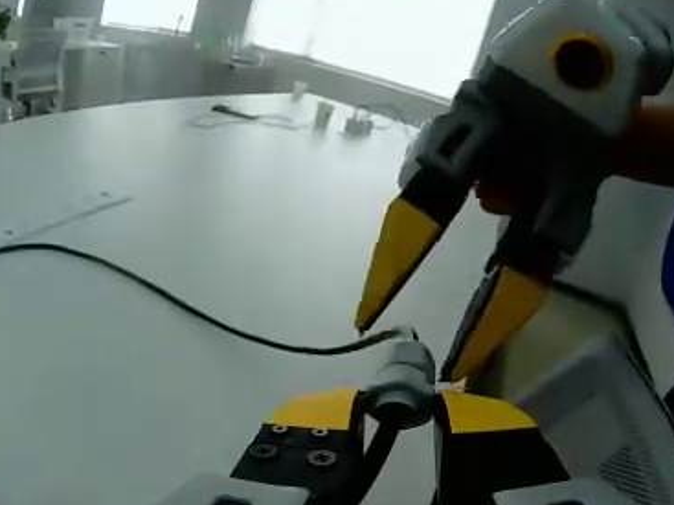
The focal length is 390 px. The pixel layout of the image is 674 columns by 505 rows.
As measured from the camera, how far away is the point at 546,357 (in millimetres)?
1733

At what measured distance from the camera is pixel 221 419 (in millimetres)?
303

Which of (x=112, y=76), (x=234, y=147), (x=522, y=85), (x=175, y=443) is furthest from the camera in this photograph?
(x=112, y=76)

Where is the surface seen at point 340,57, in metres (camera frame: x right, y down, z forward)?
(-0.009, -1.380, 2.534)

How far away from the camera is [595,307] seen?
90.29 inches

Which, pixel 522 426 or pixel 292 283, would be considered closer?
pixel 522 426

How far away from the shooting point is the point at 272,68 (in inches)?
104.33

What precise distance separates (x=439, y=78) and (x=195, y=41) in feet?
7.14

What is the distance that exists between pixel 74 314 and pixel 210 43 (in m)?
3.06

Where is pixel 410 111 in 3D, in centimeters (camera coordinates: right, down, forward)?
(47.3, -93.8, 242.6)

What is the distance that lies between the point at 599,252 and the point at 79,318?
8.824ft

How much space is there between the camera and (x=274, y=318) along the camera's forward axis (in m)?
0.44

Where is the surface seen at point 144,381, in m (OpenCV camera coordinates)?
(-0.180, 0.119, 0.313)

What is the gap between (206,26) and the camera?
2.88m

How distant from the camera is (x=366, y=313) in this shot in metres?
0.14

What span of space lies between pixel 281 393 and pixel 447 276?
364mm

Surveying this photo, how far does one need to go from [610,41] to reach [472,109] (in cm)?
7.4

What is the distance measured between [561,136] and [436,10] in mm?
2542

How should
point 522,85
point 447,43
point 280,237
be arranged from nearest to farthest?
point 522,85
point 280,237
point 447,43

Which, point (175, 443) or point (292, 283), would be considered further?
point (292, 283)

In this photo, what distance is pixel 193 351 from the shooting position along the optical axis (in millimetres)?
362

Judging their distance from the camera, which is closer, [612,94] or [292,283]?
[612,94]

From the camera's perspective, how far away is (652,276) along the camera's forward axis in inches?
73.38
